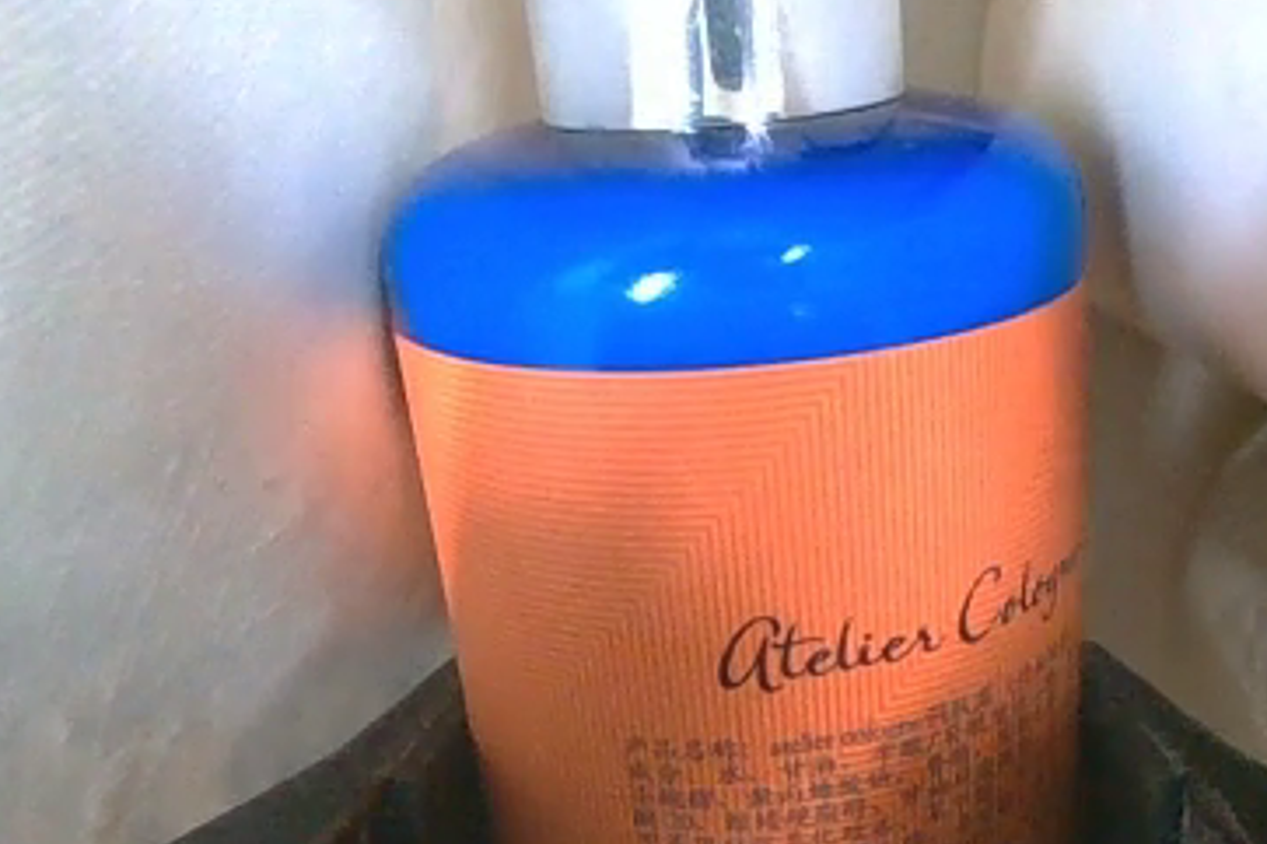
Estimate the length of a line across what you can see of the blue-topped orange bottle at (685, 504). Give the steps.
Actual size ≈ 4.9 cm
Edges: (432, 504), (1083, 504)
Size in the image = 1083 − 432 = 651 px
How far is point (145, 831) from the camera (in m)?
0.121
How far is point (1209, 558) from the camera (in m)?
0.183
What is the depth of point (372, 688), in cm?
13.3
